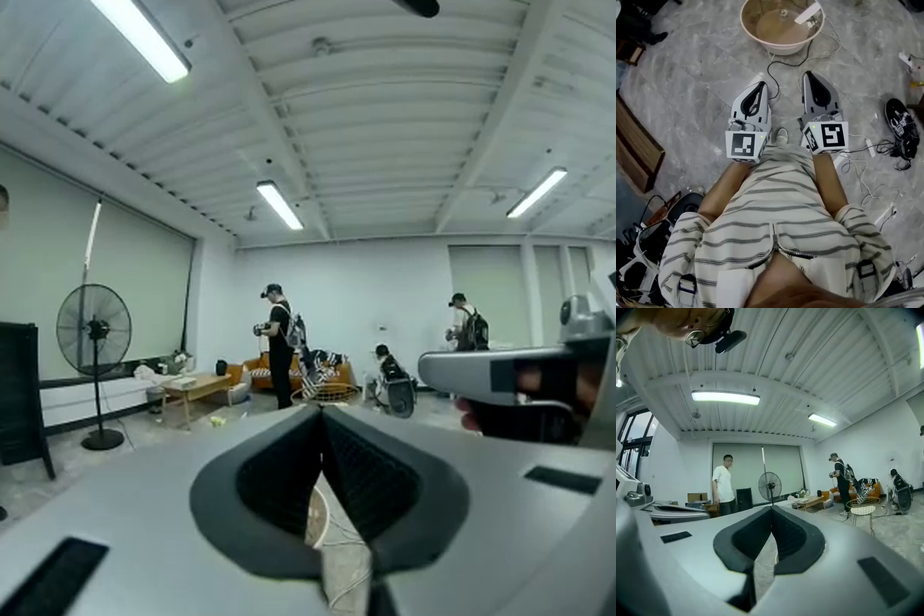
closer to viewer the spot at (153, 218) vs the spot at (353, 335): The spot at (153, 218).
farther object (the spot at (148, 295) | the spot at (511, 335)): The spot at (511, 335).
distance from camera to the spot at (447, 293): 3.53 m.
